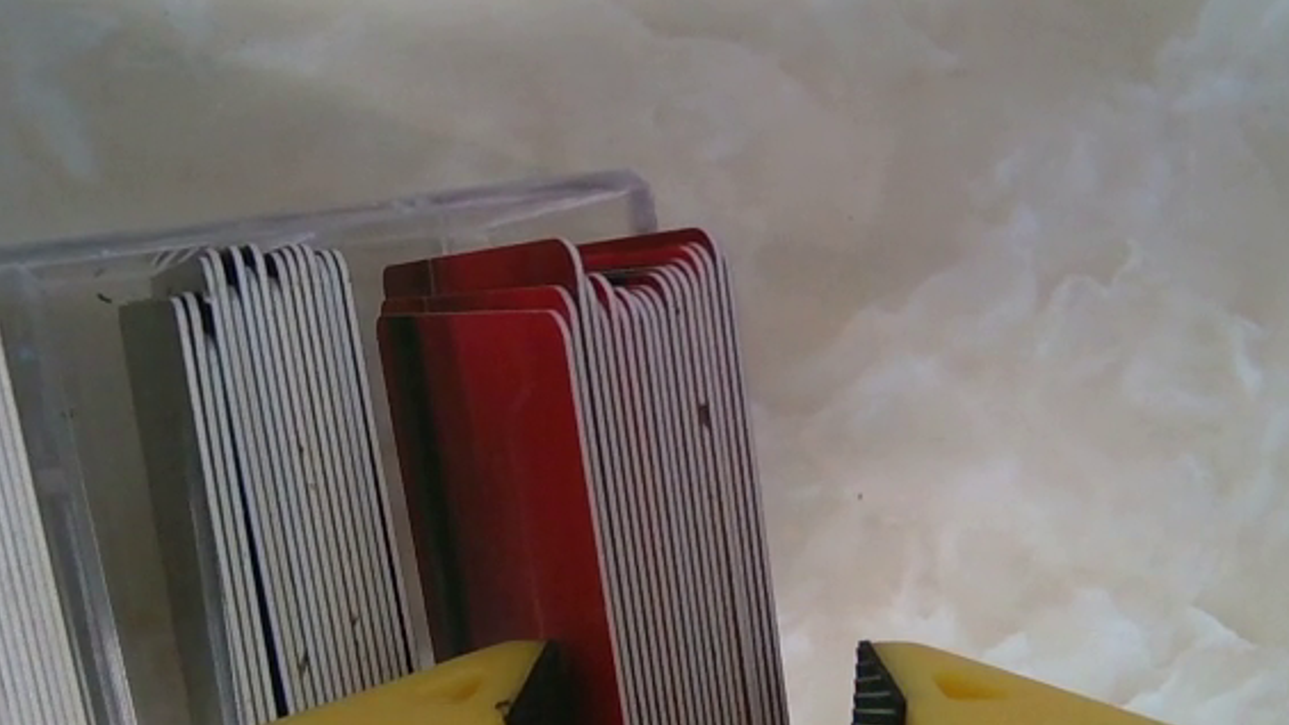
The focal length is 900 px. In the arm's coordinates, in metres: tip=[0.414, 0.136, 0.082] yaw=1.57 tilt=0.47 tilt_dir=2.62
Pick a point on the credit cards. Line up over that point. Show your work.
Credit cards: pixel (662, 520)
Where the gripper would land: (713, 686)
Offset right in the picture ≈ -0.007 m
Offset up in the picture ≈ 0.019 m
Picture right, in the arm's axes = (cos(yaw), sin(yaw)) = (cos(1.57), sin(1.57)) = (0.001, 1.000)
Picture up, in the arm's axes = (-sin(yaw), cos(yaw)) = (-1.000, 0.001)
Move = offset right · picture right + offset up · picture up = -0.007 · (0.001, 1.000) + 0.019 · (-1.000, 0.001) = (-0.019, -0.007) m
New position = tip + move = (0.414, 0.136) + (-0.019, -0.007) = (0.395, 0.129) m
Distance to move = √((-0.019)² + (-0.007)²) = 0.02025 m
Lined up before moving (within 0.02 m)? 0.02025 ≥ 0.02, so no
